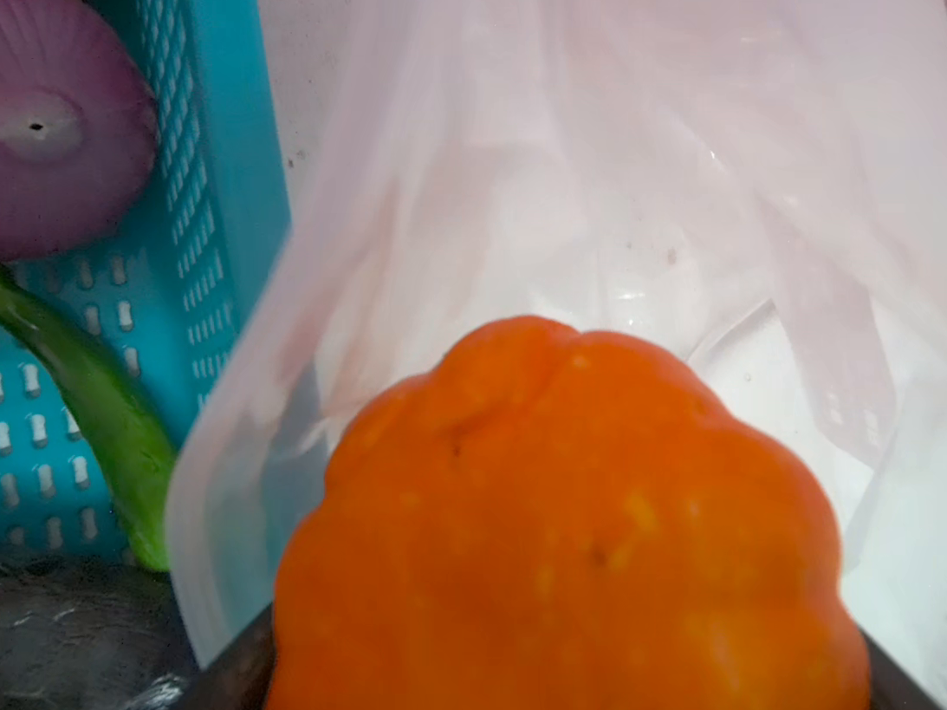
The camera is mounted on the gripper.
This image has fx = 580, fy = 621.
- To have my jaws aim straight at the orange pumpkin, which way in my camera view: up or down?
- up
